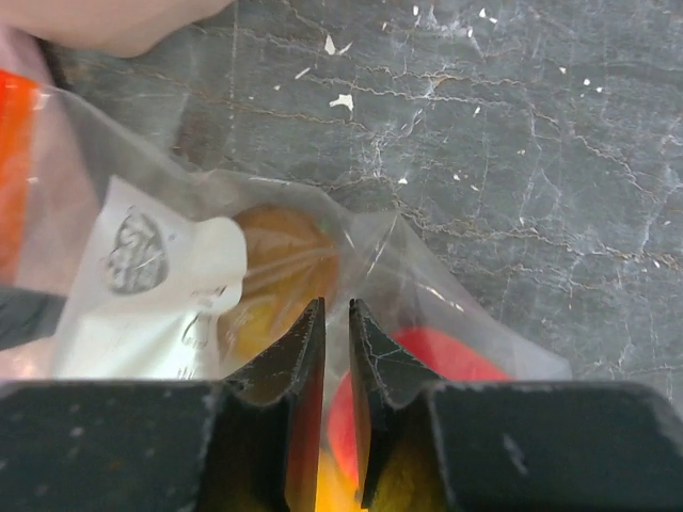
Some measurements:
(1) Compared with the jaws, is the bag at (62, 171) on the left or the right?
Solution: Left
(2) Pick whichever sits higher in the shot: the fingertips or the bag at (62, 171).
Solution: The bag at (62, 171)
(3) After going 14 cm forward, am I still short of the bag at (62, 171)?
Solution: No
